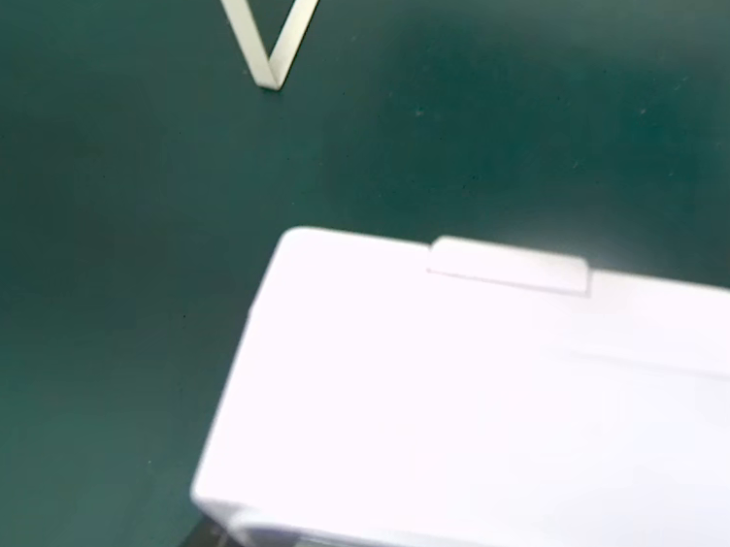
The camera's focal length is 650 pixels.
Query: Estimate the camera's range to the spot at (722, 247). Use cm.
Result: 30
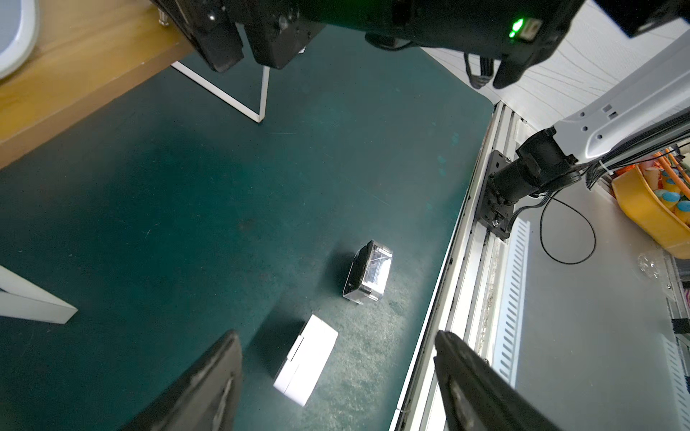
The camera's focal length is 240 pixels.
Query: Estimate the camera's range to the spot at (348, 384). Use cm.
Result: 26
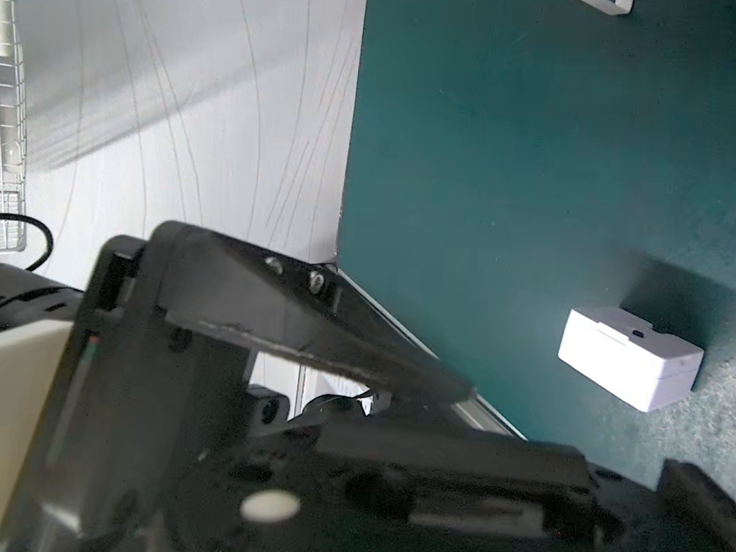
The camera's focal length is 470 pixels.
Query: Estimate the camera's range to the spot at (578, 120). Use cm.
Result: 32
